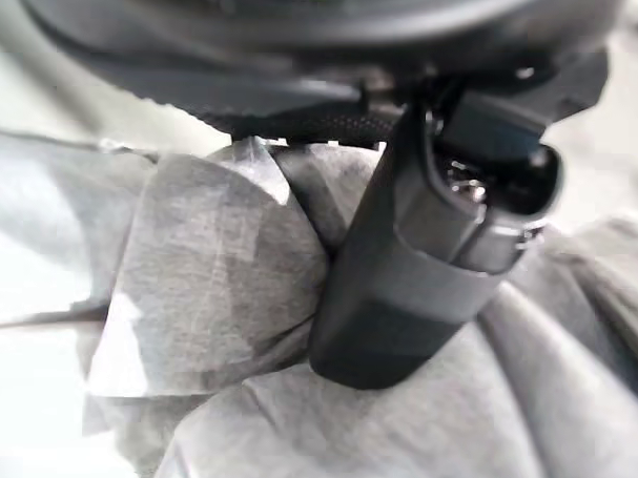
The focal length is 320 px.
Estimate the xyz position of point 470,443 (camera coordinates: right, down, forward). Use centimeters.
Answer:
(3.5, 4.7, 6.9)

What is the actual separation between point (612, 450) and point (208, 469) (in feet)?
0.304

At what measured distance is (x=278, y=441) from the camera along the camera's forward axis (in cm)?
8.0

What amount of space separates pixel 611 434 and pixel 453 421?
3.2 centimetres

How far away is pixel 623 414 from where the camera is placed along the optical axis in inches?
2.49

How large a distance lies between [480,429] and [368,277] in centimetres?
4.5

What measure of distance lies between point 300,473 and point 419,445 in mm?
32

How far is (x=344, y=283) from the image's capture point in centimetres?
7.3

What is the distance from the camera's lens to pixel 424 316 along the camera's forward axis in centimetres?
6.8

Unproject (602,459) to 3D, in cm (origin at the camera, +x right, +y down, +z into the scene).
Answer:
(6.1, 4.8, 6.2)

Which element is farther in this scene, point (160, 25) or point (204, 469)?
point (204, 469)

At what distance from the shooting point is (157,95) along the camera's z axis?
65 mm

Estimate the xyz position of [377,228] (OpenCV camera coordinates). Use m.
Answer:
(0.012, -0.002, 0.063)

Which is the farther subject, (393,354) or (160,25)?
(393,354)

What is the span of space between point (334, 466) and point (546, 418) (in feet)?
0.169

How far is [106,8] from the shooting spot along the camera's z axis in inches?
1.91

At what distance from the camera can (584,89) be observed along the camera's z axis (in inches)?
2.02

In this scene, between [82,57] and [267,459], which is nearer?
[82,57]

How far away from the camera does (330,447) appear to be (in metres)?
0.077

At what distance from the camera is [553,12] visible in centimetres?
4.4

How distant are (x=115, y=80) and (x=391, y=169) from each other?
0.174 feet
